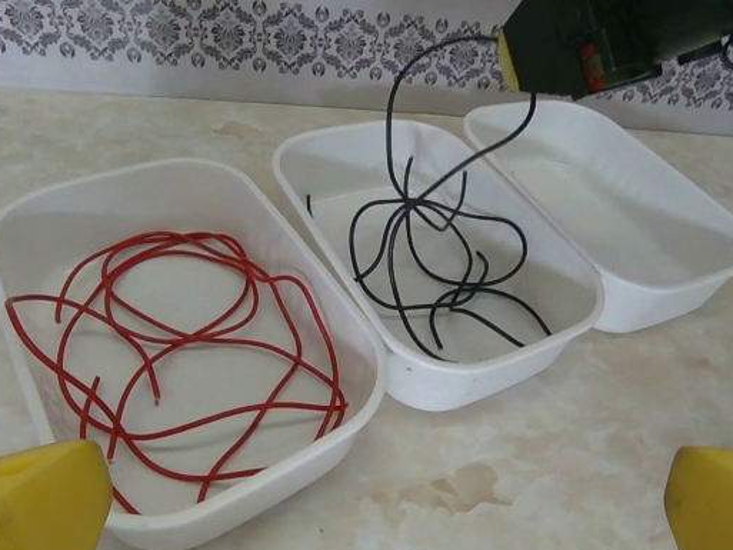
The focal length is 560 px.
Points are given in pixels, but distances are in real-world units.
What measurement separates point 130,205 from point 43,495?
1.140 feet

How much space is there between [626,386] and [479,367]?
0.15 metres

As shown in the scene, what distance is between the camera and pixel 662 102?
0.65m

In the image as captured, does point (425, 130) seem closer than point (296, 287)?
No

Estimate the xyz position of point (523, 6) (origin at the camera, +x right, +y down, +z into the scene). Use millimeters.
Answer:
(79, -135, 278)

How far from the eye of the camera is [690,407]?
378 millimetres

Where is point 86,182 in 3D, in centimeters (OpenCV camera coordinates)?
(-18.2, -6.0, 36.8)

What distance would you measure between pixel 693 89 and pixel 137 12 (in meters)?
0.61

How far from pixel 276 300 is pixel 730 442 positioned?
31.9 centimetres

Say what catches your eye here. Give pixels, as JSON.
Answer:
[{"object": "red cable", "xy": [180, 335]}, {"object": "black cable", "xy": [429, 265]}]

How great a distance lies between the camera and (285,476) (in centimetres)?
25.0

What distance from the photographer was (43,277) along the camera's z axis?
1.185 ft

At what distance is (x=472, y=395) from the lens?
1.097ft

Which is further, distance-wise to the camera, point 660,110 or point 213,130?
point 660,110

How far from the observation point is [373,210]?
18.96 inches

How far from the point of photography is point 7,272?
32.1 centimetres

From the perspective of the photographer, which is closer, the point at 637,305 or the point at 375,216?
the point at 637,305

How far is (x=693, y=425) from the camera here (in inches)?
14.52
